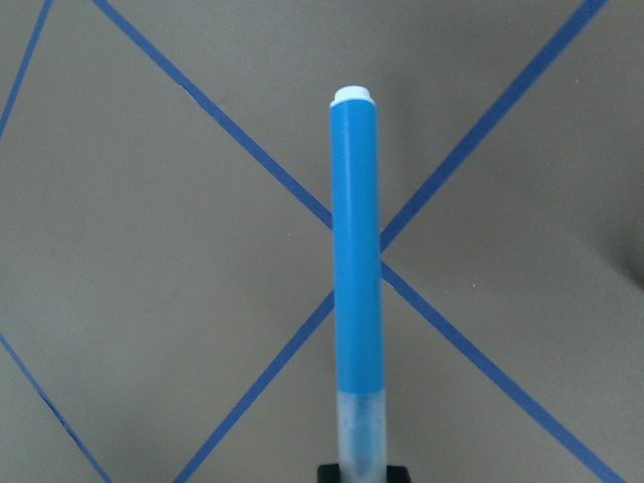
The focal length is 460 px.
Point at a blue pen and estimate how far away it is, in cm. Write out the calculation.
Location: (354, 136)
Edge pixels: (335, 285), (379, 283)
Size in pixels = sqrt((379 - 335)^2 + (285 - 283)^2) = 44 px
True size: about 1.9 cm
Distance from the camera = focal length * true size / size in pixels = 460 * 1.9 / 44 = 19.9 cm
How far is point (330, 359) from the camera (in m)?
0.37
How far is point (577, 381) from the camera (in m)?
0.29
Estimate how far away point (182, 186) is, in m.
0.41
